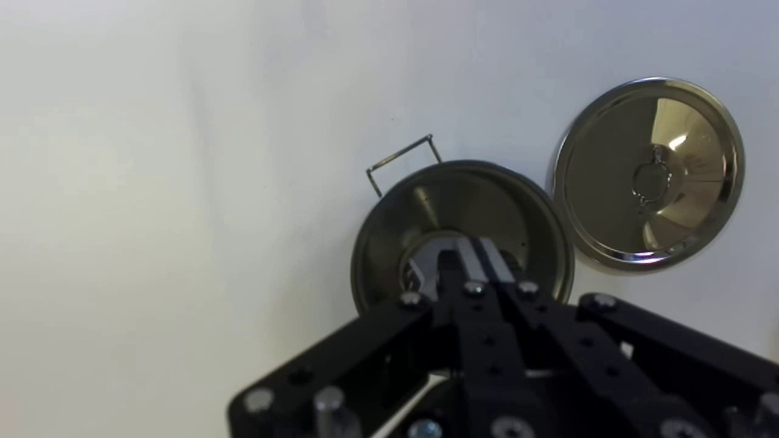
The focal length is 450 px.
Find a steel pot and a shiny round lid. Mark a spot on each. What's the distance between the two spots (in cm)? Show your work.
Steel pot: pixel (464, 198), depth: about 21.6 cm
Shiny round lid: pixel (650, 168), depth: about 22.7 cm
Gap across the image: about 9.8 cm
Depth gap = 22.7 - 21.6 = 1.1 cm
Total distance = sqrt(gap across the image^2 + depth gap^2) = sqrt(9.8^2 + 1.1^2) = 9.9 cm
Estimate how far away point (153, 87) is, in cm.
21.5
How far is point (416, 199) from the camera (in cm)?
21.4
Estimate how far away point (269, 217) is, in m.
0.228
